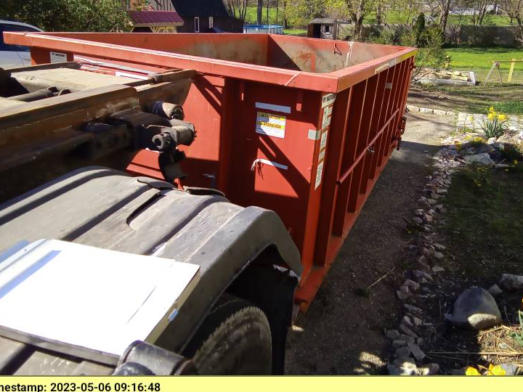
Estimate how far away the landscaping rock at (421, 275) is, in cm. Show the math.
Edge pixels: (412, 275), (431, 275)
Physical size: about 19.3 cm
Size in pixels = 431 - 412 = 19 px
Focal length: about 400 px
Depth = focal length * physical size / size in pixels = 400 * 19.3 / 19 = 406.3 cm
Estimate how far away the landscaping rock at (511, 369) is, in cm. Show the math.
Edge pixels: (500, 366), (519, 366)
Physical size: about 13.1 cm
Size in pixels = 519 - 500 = 19 px
Depth = focal length * physical size / size in pixels = 400 * 13.1 / 19 = 275.8 cm
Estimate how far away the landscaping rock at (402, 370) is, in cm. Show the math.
Edge pixels: (387, 370), (416, 371)
Physical size: about 20.6 cm
Size in pixels = sqrt((416 - 387)^2 + (371 - 370)^2) = 29 px
Depth = focal length * physical size / size in pixels = 400 * 20.6 / 29 = 284.1 cm
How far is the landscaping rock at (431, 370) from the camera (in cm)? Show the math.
Edge pixels: (420, 370), (440, 368)
Physical size: about 14.7 cm
Size in pixels = sqrt((440 - 420)^2 + (370 - 368)^2) = 20 px
Depth = focal length * physical size / size in pixels = 400 * 14.7 / 20 = 294.0 cm
